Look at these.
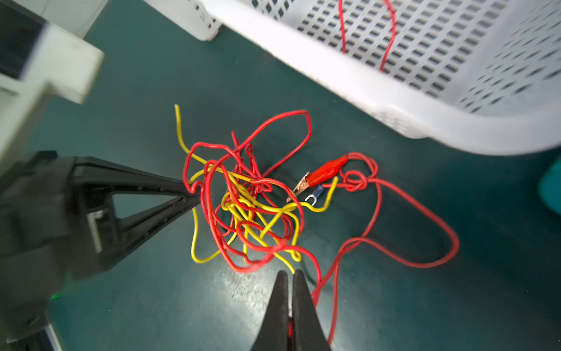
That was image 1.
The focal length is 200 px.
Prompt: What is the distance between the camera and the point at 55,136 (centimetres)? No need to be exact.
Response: 35 cm

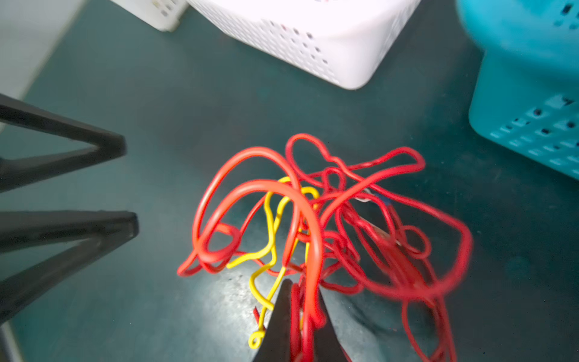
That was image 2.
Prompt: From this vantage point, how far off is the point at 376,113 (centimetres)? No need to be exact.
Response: 18 cm

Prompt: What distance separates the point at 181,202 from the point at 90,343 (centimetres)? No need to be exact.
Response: 16 cm

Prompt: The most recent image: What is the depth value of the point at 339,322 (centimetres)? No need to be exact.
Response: 15 cm

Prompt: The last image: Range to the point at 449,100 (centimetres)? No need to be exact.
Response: 16 cm

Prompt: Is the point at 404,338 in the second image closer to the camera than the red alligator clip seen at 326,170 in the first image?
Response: yes

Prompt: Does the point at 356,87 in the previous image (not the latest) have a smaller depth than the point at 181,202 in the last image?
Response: yes

